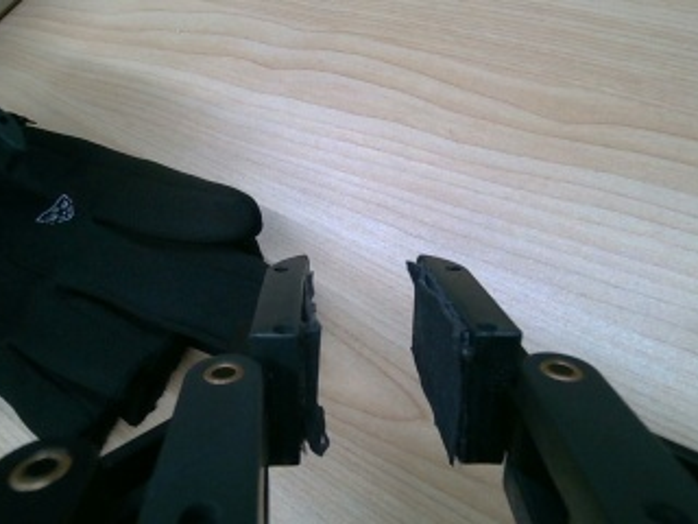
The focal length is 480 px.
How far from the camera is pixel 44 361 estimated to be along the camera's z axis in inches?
6.33

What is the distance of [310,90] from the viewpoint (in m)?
0.215

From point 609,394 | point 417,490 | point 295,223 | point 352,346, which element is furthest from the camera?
point 295,223

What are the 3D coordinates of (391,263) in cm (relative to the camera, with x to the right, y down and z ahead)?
(1.5, 0.0, 17.0)

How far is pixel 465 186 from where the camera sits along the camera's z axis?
179 mm

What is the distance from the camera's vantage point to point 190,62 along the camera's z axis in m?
0.240

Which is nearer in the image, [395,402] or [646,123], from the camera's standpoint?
[395,402]

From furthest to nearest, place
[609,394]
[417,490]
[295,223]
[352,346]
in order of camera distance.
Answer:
[295,223]
[352,346]
[417,490]
[609,394]

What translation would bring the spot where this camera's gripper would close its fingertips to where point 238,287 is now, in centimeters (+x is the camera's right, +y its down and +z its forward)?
(-4.1, 0.2, 5.2)

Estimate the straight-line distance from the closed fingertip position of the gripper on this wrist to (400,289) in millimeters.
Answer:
55

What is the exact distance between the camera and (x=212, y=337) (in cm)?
15.8

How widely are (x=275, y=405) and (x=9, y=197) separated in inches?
7.47

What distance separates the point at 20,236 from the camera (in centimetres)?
18.7

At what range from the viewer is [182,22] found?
0.841 ft

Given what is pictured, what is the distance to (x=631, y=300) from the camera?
0.152m

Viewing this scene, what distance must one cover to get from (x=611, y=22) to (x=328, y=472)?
0.208 meters

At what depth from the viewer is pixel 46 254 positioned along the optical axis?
7.16 inches

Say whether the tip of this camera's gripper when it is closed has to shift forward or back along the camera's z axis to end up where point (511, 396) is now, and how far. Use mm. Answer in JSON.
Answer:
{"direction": "back", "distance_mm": 39}

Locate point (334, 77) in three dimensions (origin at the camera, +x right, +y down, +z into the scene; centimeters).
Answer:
(-0.7, -8.4, 21.6)

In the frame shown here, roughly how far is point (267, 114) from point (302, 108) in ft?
0.054

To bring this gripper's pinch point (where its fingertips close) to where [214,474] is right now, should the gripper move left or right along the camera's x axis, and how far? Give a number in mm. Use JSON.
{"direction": "left", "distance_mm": 17}

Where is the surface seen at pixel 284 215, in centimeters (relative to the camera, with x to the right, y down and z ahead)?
(-2.6, -1.9, 18.7)

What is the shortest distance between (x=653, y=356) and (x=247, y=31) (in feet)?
0.747

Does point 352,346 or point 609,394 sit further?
point 352,346

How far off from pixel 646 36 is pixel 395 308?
153 mm

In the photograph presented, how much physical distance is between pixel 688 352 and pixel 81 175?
22.8 centimetres

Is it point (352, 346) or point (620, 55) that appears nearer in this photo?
point (352, 346)
